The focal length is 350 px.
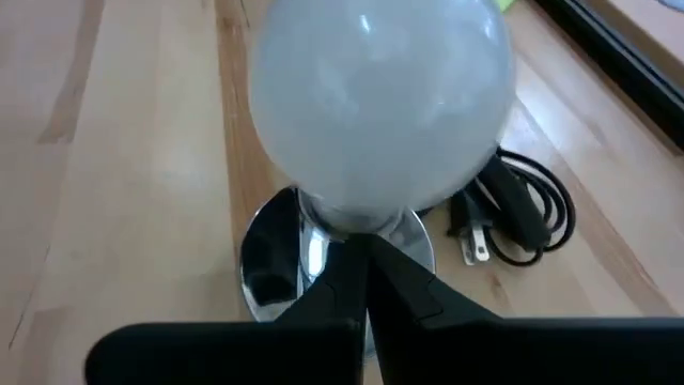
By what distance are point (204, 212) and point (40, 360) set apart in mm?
94

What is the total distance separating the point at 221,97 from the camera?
0.25 metres

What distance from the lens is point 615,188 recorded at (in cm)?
23.8

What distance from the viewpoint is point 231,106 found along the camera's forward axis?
0.801ft

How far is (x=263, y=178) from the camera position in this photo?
21.4cm

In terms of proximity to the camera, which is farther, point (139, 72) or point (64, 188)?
point (139, 72)

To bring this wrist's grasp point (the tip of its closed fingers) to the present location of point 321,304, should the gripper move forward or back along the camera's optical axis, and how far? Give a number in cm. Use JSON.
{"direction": "back", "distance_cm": 4.5}

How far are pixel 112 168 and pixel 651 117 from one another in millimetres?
399

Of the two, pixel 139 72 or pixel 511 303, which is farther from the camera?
pixel 139 72

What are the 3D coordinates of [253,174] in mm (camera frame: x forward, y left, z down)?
(215, 54, -12)

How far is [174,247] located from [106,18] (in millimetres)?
225

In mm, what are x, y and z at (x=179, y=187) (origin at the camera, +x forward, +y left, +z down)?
(204, 96, -4)

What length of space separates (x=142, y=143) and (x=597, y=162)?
31.2cm

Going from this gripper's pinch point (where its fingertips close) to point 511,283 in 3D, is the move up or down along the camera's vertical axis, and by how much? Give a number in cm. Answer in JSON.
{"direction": "down", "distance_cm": 3.1}

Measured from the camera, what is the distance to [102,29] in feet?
0.91

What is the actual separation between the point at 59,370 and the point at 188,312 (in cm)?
5.5

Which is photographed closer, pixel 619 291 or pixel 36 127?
pixel 619 291

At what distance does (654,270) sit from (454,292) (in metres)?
0.21

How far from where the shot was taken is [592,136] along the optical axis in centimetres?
26.5

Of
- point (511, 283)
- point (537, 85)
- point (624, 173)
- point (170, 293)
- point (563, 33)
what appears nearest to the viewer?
point (170, 293)

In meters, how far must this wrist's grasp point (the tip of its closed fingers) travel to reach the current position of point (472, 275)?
0.11

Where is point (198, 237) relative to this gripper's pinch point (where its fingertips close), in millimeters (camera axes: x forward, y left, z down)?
(79, 88, 5)

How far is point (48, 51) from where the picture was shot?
25.6cm

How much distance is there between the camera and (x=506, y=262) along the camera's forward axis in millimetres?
198

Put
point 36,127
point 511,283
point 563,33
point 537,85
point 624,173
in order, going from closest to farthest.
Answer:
point 511,283
point 36,127
point 624,173
point 537,85
point 563,33

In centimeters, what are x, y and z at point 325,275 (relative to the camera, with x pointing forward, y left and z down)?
(7.8, 0.4, 1.8)

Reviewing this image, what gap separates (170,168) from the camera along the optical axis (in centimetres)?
21.1
